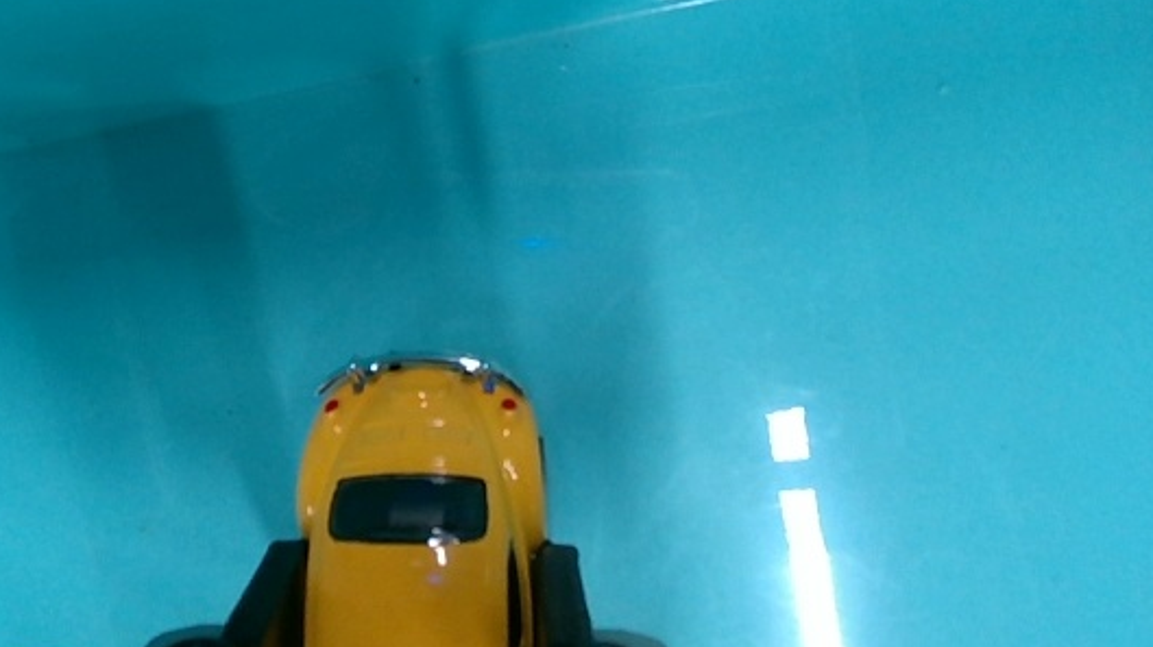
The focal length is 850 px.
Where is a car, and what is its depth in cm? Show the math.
Pixel: (421, 478)
Opposite edges: (305, 582), (530, 577)
Size in pixels = √((530 − 305)² + (582 − 577)²) = 225 px
Real size ≈ 3.7 cm
Distance from the camera = focal length × real size / size in pixels = 850 × 3.7 / 225 = 14.0 cm
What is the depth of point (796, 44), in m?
0.16
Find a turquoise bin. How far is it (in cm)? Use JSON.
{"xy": [726, 96], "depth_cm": 16.0}
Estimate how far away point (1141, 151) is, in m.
0.15
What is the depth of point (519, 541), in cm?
14.5
